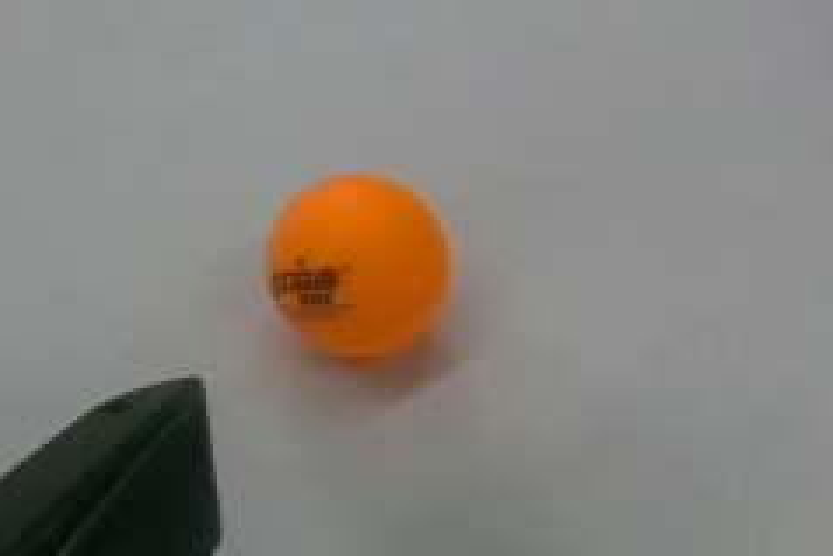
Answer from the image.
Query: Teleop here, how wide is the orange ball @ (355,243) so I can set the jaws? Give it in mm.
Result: 37
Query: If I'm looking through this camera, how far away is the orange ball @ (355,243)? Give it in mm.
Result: 152
